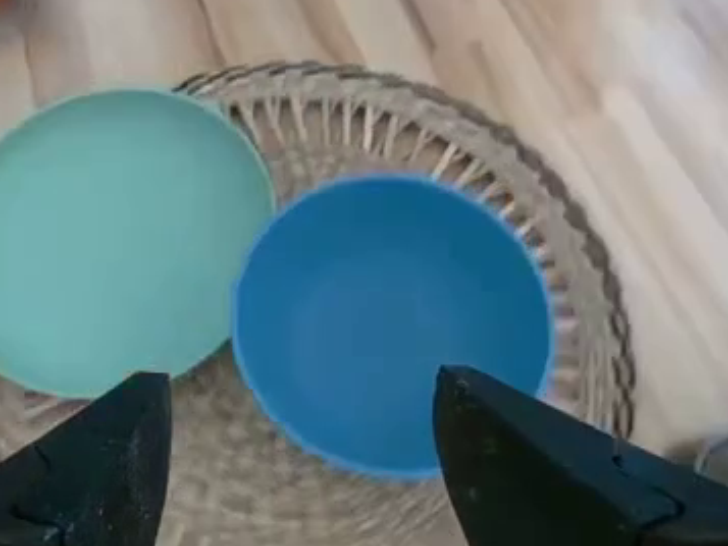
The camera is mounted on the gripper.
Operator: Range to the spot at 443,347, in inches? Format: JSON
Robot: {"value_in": 14.5}
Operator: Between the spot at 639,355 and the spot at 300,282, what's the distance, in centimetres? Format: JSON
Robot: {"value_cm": 19.9}
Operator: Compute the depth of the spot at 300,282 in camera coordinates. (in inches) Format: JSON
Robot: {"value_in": 14.2}
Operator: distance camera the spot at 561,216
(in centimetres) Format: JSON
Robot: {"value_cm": 43.6}
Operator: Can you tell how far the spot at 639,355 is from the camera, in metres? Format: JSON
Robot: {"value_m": 0.408}
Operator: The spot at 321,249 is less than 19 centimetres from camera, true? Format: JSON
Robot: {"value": false}
